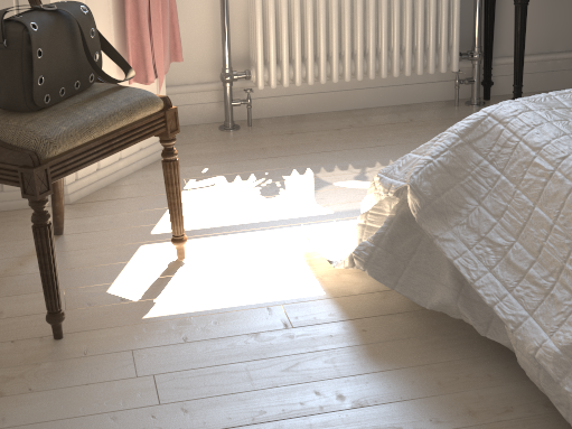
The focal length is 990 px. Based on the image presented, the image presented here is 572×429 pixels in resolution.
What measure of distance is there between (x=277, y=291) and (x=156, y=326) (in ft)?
1.07

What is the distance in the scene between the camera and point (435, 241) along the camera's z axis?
7.01 ft

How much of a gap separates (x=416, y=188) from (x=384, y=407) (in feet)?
1.54

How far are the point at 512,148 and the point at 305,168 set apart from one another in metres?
1.25

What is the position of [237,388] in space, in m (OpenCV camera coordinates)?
(-0.10, 0.36, 2.12)

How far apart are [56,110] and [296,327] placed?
76cm

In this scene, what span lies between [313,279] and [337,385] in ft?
1.56

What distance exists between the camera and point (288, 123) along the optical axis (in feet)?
12.2

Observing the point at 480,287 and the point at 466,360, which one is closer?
the point at 480,287

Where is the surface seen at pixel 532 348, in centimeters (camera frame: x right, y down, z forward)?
(44, 23, 182)

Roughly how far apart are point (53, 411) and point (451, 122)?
6.89 feet

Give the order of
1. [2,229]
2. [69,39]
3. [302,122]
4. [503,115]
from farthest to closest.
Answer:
[302,122] → [2,229] → [69,39] → [503,115]

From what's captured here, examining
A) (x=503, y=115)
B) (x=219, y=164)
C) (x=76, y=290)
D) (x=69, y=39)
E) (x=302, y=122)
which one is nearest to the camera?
(x=503, y=115)

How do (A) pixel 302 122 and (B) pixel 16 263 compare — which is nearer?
(B) pixel 16 263

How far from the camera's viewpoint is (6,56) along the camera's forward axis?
223 cm

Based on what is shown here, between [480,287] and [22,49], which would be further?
[22,49]

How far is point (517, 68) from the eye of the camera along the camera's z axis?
3633 mm

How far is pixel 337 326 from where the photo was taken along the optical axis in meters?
2.35

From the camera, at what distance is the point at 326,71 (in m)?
3.62

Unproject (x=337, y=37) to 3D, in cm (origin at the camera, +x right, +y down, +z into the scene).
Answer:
(19, -65, 358)

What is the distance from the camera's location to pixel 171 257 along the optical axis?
8.84ft

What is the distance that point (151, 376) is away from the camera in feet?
7.10

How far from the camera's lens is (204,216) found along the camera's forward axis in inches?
116
